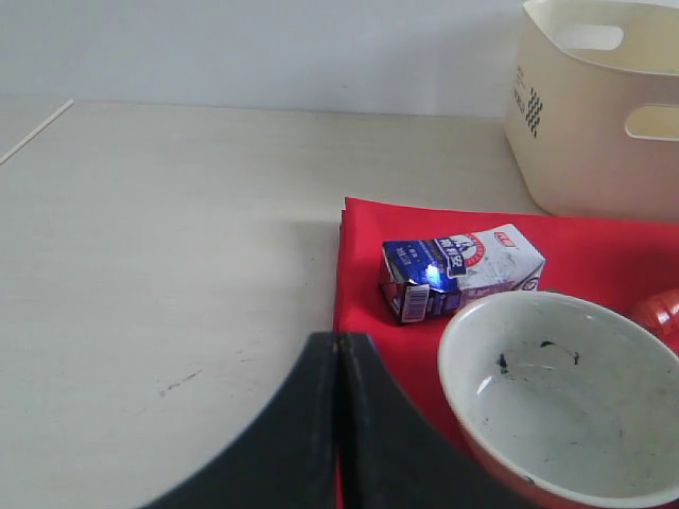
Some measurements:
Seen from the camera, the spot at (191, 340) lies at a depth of 14 in.
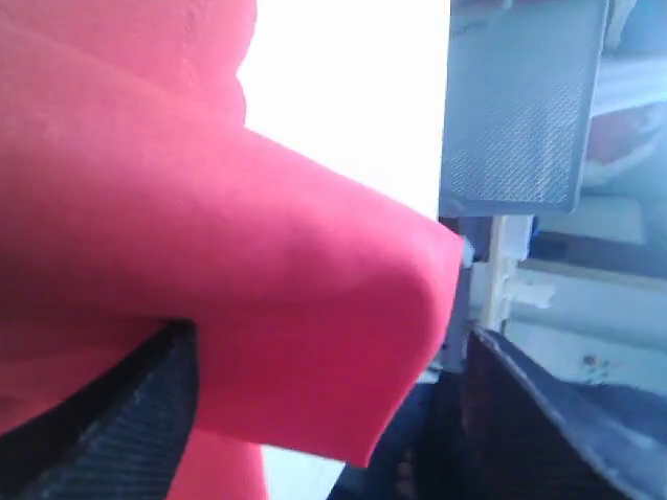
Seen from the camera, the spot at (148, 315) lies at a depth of 5 in.
